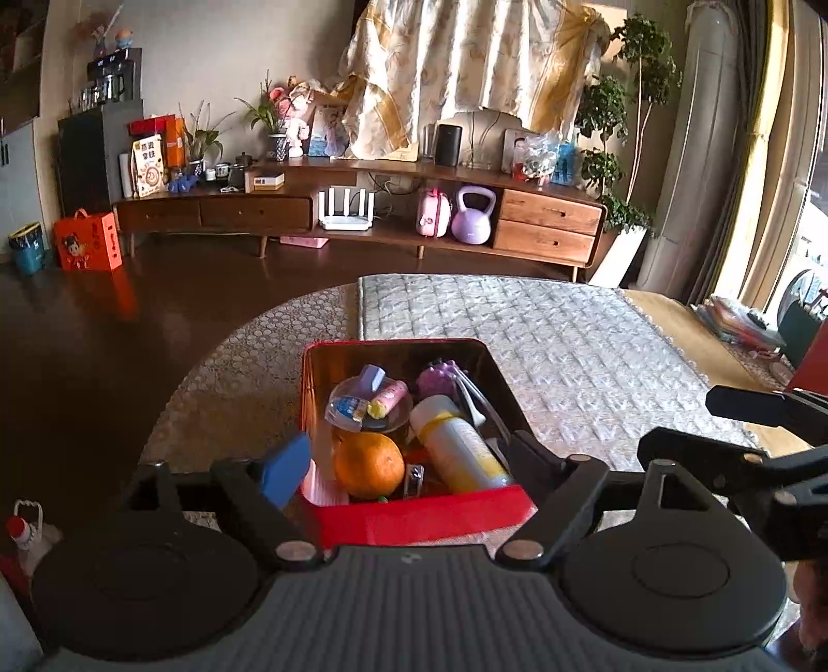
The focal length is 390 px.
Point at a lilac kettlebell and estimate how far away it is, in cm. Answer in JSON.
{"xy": [470, 225], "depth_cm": 168.5}
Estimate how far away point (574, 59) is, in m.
1.390
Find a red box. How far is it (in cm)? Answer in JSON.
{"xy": [87, 243], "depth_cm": 149.9}
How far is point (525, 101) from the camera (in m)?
1.490
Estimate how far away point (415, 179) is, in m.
1.917
